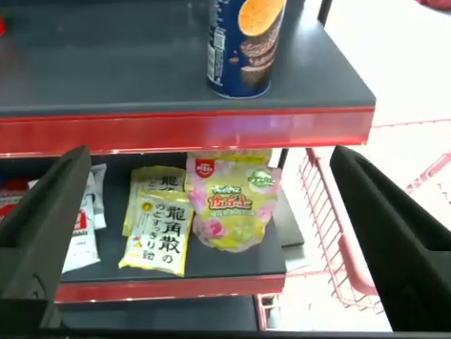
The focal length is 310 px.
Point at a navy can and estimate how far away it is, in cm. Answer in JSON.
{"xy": [246, 15], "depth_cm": 24.7}
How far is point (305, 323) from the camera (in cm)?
102.1
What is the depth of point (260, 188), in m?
0.550
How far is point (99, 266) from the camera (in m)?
0.635
